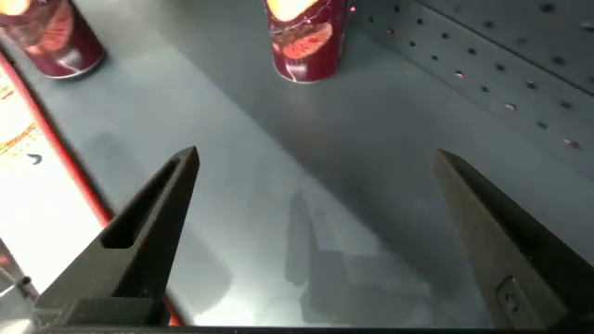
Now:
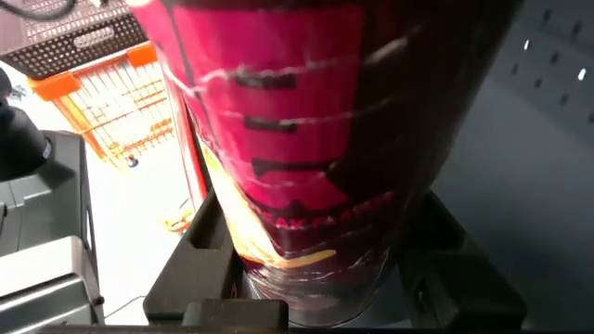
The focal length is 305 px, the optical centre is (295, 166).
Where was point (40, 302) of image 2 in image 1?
out of view
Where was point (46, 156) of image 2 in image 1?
out of view
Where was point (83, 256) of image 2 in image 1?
out of view
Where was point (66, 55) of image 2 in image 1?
out of view
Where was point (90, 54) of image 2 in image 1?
out of view
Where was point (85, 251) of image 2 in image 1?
out of view
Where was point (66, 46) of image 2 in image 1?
out of view
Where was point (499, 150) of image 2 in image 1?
hidden
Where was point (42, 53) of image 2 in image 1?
out of view
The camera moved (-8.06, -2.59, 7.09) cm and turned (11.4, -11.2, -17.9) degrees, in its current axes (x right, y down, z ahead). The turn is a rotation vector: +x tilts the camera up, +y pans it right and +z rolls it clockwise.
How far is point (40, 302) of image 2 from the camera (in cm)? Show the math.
Match in image 1: out of view, so can't triangulate
Depth ≈ 31.8 cm
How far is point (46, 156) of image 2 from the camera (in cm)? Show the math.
Match in image 1: out of view, so can't triangulate
Depth ≈ 41.6 cm
